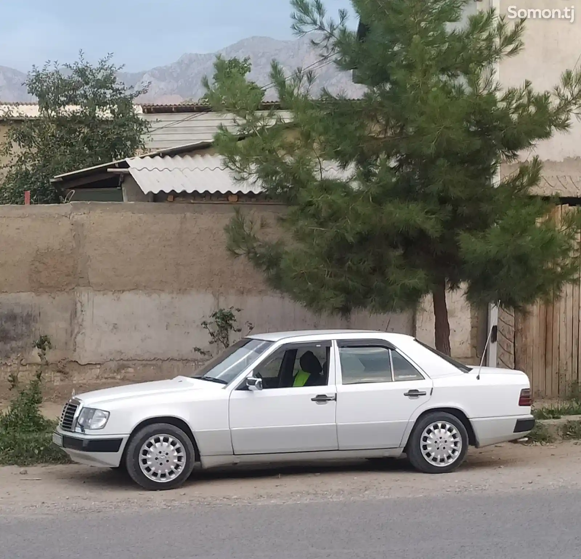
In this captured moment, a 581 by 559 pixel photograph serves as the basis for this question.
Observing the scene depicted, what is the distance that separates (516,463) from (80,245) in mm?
6496

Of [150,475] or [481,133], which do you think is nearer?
[150,475]

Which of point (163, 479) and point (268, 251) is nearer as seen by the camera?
point (163, 479)

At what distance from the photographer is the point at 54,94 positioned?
18781mm

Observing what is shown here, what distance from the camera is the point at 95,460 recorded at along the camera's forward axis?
27.0 ft

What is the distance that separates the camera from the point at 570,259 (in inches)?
401

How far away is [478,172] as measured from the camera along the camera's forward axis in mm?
10133

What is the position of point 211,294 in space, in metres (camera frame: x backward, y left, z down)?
(-12.77, 1.11, 0.21)

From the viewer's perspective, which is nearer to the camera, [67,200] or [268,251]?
[268,251]

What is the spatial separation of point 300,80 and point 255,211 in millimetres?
2671

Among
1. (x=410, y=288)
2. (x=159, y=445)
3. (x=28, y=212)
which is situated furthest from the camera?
(x=28, y=212)

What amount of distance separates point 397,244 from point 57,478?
4411 millimetres

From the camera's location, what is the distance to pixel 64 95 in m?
18.9

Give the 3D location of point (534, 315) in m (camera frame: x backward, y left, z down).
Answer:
(-13.32, -3.55, 0.52)

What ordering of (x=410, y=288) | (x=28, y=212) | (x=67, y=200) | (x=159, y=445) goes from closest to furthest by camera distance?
(x=159, y=445), (x=410, y=288), (x=28, y=212), (x=67, y=200)

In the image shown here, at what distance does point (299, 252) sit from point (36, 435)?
3.53 meters

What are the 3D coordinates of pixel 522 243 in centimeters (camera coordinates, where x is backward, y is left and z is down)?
(-925, -234, -36)

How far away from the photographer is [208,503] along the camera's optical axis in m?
7.81

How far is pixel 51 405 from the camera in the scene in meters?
12.3

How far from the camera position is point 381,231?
9.96 meters

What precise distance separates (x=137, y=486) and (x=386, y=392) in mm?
2503

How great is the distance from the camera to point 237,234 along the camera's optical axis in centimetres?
1099

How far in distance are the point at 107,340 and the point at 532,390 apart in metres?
6.19
